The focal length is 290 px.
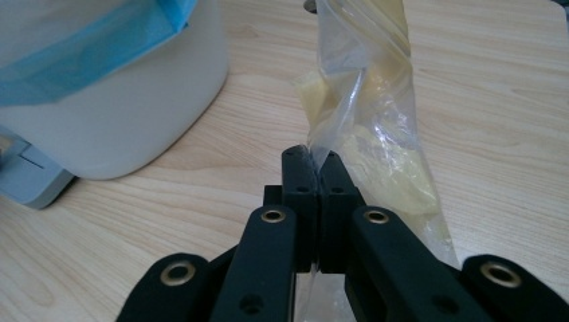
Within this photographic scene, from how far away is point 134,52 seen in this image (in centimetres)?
16.4

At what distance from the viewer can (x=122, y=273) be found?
7.05 inches

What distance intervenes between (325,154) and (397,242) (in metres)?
0.06

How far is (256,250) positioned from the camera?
0.06m

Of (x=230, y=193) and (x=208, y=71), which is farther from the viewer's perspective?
(x=208, y=71)

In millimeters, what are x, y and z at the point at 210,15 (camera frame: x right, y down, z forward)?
(-56, -110, 220)

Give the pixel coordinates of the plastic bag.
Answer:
[365, 99]

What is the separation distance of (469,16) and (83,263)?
41.8cm

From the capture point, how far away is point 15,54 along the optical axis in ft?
0.41

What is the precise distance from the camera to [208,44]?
9.05 inches

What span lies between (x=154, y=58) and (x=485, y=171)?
23.3 cm

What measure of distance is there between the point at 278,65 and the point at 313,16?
9.6 cm

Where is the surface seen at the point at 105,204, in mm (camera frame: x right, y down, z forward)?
(-128, 32, 208)

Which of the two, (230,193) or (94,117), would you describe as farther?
(230,193)

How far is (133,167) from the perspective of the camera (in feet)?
0.71

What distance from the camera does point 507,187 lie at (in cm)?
19.4

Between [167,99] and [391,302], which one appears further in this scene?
[167,99]

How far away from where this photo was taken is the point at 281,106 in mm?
253
